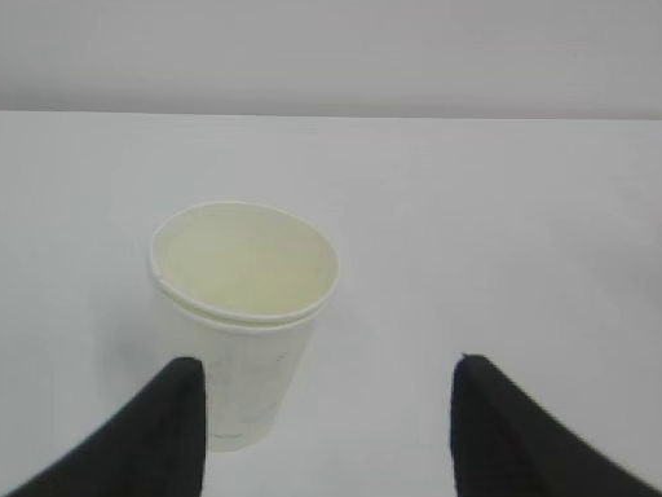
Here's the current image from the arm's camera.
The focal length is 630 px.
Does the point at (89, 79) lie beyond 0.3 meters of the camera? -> yep
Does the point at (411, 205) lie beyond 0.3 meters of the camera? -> yep
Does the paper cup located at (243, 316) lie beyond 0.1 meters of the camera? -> yep
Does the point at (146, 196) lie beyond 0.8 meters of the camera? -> nope
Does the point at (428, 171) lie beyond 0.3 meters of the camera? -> yep
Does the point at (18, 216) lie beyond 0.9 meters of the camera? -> nope
